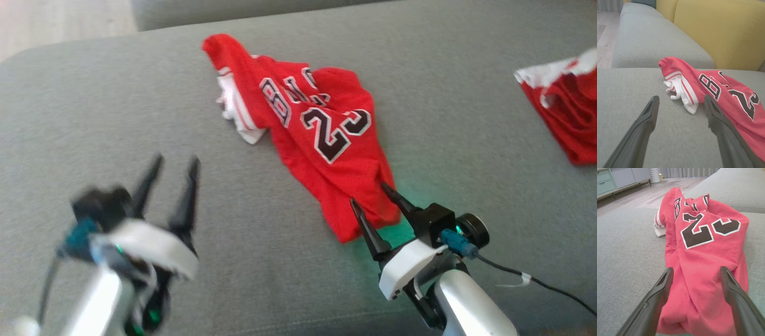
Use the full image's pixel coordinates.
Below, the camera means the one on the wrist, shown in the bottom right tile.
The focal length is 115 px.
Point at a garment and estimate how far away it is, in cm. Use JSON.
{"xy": [704, 245], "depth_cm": 16.5}
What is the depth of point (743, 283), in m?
0.15
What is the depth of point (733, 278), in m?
0.09
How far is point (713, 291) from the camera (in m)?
0.11
